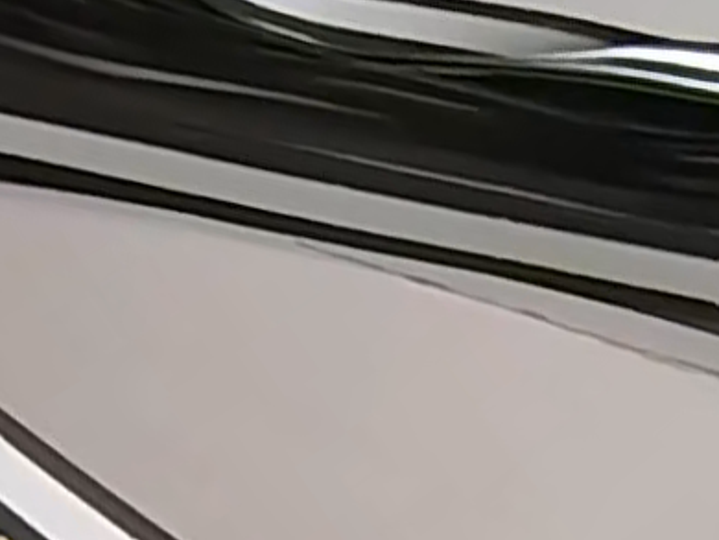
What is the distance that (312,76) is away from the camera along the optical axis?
56.8 centimetres

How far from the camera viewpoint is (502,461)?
51.1 cm

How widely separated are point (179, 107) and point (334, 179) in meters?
0.082

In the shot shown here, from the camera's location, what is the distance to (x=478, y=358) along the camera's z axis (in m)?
0.520

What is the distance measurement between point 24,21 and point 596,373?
31.7 cm

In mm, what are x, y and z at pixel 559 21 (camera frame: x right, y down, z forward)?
(106, -132, 616)

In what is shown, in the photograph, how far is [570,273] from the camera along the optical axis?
525 mm

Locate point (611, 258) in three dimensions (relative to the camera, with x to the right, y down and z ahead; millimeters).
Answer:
(113, -5, 521)

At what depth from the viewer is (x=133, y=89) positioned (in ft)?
1.877

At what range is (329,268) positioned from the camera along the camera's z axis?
1.781 ft

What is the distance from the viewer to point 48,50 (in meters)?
0.579

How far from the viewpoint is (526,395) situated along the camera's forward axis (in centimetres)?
51.6

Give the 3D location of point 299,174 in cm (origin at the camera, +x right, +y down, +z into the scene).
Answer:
(-2.7, -4.5, 55.6)

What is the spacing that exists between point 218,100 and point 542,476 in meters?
0.231

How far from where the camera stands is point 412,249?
54.3 cm

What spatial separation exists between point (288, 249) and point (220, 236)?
0.032 m
